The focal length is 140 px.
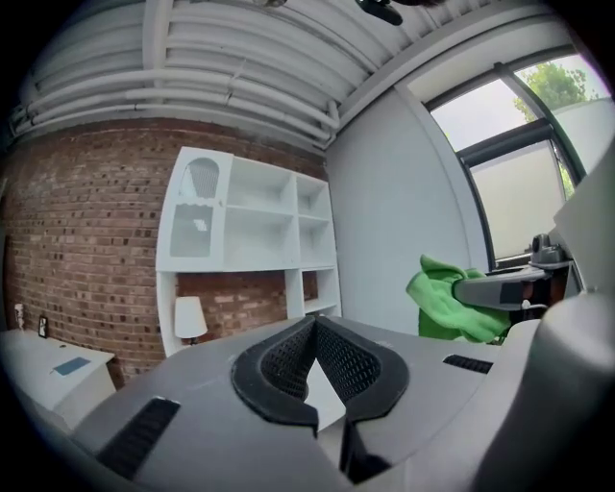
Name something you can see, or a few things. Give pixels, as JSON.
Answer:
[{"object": "cloth", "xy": [443, 297]}]

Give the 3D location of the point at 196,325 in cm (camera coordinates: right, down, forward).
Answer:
(-50.8, 35.8, 50.0)

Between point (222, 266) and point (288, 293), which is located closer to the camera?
point (222, 266)

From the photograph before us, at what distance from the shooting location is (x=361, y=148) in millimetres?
1185

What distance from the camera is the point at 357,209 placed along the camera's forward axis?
122.8cm

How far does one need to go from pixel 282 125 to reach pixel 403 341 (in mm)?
1625

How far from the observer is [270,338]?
74 millimetres

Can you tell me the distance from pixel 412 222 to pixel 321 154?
4.223ft

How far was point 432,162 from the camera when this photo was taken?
0.728m

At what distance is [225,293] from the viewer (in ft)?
2.616

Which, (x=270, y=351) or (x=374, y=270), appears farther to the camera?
(x=374, y=270)

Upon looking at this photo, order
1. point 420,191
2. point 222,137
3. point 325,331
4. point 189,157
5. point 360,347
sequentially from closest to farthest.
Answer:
point 360,347
point 325,331
point 189,157
point 420,191
point 222,137

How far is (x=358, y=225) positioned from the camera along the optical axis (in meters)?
1.220

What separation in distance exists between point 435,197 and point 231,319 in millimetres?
1512

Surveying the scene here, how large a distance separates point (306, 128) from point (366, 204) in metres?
0.915

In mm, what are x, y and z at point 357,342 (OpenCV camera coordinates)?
(25, 51, 65)

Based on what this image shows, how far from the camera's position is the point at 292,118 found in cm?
104.9

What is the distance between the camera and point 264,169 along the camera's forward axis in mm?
848
